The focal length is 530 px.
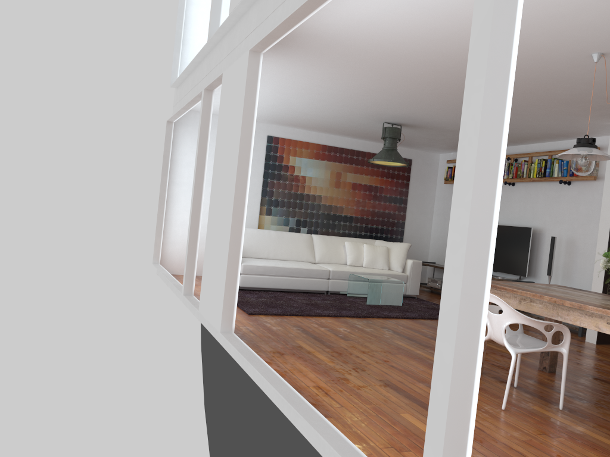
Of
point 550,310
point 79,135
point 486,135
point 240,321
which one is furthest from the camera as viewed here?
point 79,135

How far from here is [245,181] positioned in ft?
12.8

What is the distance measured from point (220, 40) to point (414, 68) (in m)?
1.94

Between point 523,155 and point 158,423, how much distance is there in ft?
22.0

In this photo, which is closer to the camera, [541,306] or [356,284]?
[541,306]

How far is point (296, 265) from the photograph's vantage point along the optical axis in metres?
7.34

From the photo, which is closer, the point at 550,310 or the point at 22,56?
the point at 550,310

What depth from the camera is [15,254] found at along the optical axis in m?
7.64

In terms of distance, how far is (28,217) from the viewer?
788cm

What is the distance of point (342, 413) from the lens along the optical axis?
299cm

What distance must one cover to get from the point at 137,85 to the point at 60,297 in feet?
12.1

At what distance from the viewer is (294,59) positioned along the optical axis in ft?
15.8

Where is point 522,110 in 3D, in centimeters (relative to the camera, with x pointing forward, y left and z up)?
(582, -239, 130)

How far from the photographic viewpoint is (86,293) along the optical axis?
27.2 feet

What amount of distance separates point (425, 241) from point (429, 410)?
8.40m

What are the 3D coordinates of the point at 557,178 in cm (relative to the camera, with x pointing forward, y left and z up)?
(713, -341, 68)

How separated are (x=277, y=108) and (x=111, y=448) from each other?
5.20m

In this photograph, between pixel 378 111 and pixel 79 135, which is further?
pixel 79 135

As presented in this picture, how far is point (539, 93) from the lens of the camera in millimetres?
5087

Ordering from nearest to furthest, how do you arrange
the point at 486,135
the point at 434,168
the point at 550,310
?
the point at 486,135 → the point at 550,310 → the point at 434,168

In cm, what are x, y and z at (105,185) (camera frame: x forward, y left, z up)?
(880, 333, 72)

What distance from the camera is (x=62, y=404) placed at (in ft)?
23.8

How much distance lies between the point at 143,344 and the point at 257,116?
13.4 feet
